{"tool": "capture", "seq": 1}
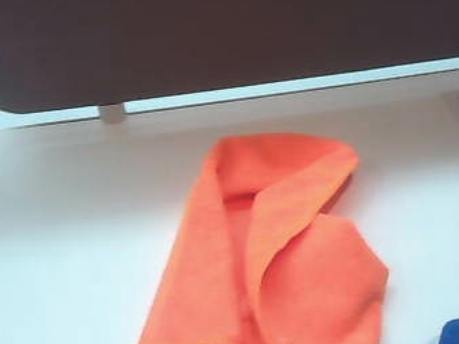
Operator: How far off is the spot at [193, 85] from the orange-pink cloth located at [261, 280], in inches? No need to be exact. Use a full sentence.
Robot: The 3D distance between the orange-pink cloth located at [261, 280] and the spot at [193, 85] comes to 9 inches.
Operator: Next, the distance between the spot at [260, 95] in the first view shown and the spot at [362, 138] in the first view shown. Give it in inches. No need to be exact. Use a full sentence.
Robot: The Euclidean distance from the spot at [260, 95] in the first view shown to the spot at [362, 138] in the first view shown measures 4 inches.
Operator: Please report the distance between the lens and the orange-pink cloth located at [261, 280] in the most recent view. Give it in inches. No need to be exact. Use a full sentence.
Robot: The orange-pink cloth located at [261, 280] in the most recent view appears at a camera distance of 15 inches.
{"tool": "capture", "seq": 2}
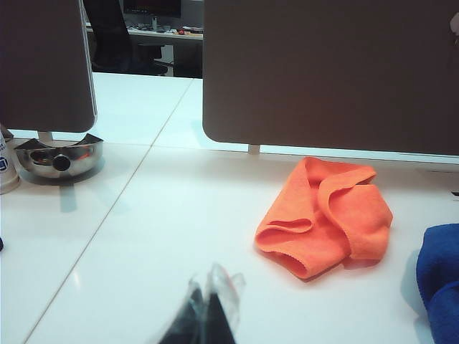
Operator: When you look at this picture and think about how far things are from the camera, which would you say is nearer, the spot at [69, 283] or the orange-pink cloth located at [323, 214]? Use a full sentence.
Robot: Looking at the spot at [69, 283] and the orange-pink cloth located at [323, 214], the camera sits closer to the spot at [69, 283].
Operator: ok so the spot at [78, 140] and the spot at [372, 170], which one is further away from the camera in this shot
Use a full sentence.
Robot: Between the spot at [78, 140] and the spot at [372, 170], the greater distance from the camera belongs to the spot at [78, 140].
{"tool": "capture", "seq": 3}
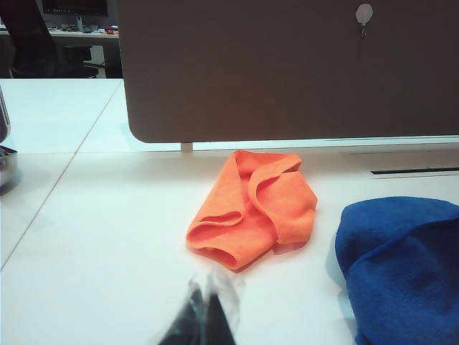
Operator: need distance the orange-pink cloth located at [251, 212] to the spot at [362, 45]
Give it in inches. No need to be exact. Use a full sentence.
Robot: The vector from the orange-pink cloth located at [251, 212] to the spot at [362, 45] has a length of 16 inches.
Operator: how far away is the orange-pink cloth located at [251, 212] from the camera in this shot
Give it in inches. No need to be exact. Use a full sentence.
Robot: Seen from the camera, the orange-pink cloth located at [251, 212] lies at a depth of 16 inches.
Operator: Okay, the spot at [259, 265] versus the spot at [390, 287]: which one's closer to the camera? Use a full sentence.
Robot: Between the spot at [259, 265] and the spot at [390, 287], the lens is nearest to the spot at [390, 287].
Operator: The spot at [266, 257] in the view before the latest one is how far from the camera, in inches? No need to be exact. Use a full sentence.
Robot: The camera is separated from the spot at [266, 257] in the view before the latest one by 14 inches.
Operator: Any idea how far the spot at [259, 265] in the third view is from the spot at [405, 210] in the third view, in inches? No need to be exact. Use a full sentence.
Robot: Going straight from the spot at [259, 265] in the third view to the spot at [405, 210] in the third view covers 7 inches.
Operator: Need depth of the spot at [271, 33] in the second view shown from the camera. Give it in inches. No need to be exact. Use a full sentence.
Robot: The spot at [271, 33] in the second view shown is at a depth of 21 inches.
